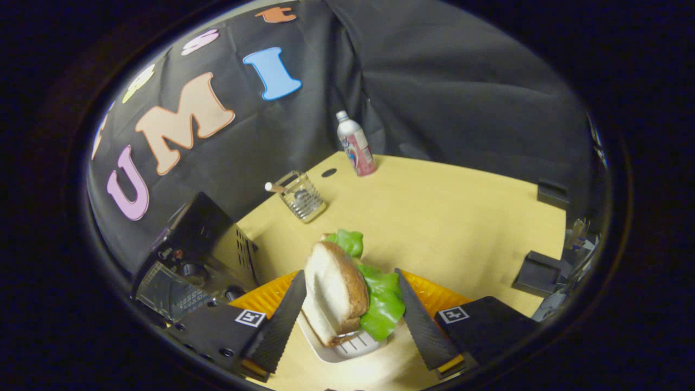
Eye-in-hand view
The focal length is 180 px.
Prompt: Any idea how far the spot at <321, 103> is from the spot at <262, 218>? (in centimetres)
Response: 56.5 centimetres.

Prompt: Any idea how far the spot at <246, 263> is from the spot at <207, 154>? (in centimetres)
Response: 48.3 centimetres.

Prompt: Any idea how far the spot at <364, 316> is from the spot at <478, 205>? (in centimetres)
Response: 27.8 centimetres.

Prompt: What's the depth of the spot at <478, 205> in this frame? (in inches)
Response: 9.8 inches.

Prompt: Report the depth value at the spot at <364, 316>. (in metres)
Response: 0.089 metres.

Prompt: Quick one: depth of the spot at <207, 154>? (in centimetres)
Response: 47.7 centimetres.

